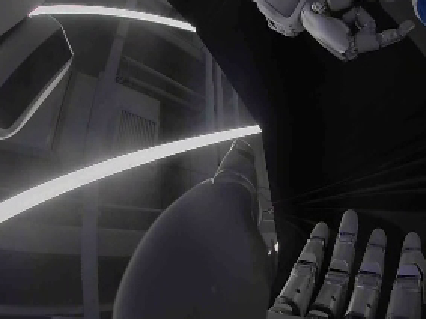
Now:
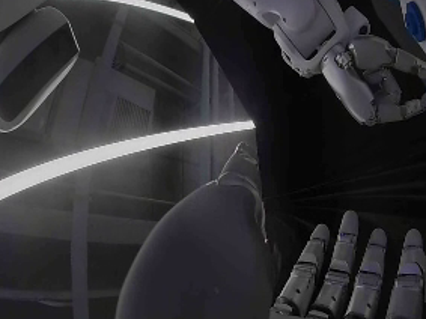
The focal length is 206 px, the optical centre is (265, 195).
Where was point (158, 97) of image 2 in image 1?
[164, 108]
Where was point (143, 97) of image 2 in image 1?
[149, 109]
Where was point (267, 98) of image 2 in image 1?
[272, 101]
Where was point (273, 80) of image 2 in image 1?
[278, 83]
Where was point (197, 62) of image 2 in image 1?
[201, 71]
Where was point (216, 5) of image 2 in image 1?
[215, 11]
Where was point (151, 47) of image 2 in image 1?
[153, 59]
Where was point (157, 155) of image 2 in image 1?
[164, 166]
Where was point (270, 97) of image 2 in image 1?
[275, 100]
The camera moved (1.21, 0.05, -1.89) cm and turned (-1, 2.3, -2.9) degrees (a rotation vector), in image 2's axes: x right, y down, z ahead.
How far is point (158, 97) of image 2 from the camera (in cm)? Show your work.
In image 1: (164, 108)
Lens distortion: too large to triangulate
Estimated depth: about 233.9 cm
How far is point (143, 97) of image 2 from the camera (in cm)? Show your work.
In image 1: (149, 109)
Lens distortion: too large to triangulate
Estimated depth: about 215.1 cm
